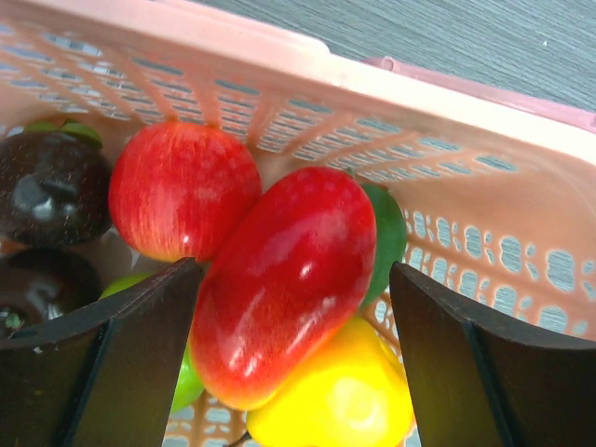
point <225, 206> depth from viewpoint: 17.4 centimeters.
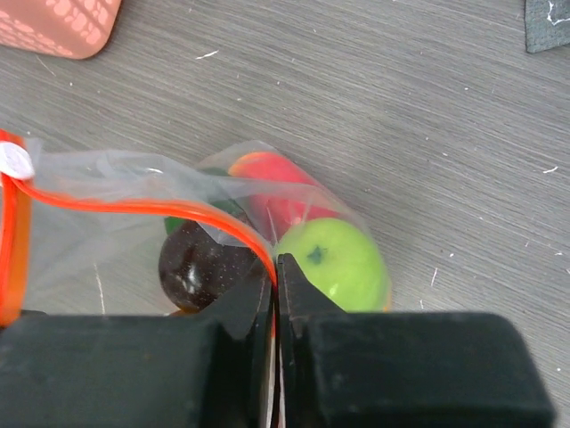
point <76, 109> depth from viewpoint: 38.1 centimeters.
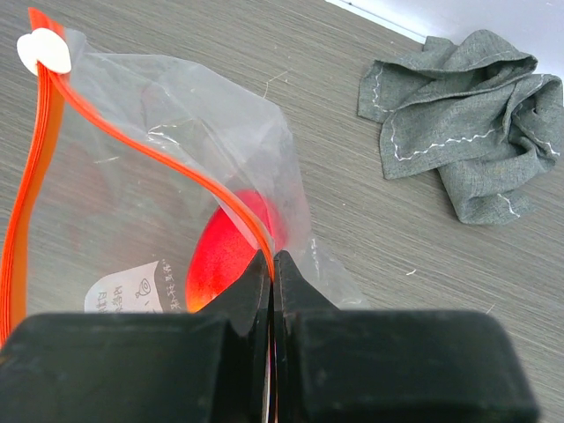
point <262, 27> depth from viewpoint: 43.3 centimeters.
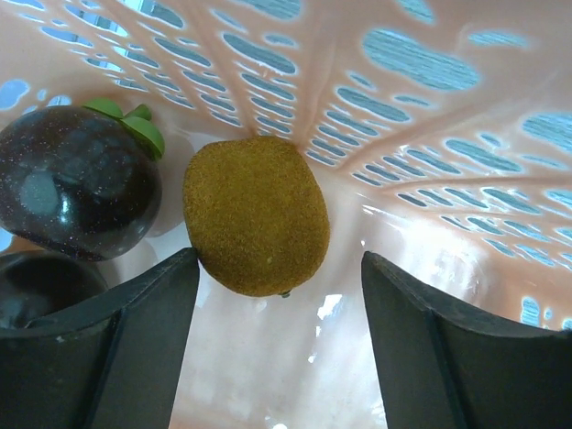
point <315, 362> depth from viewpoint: 19.2 centimeters.
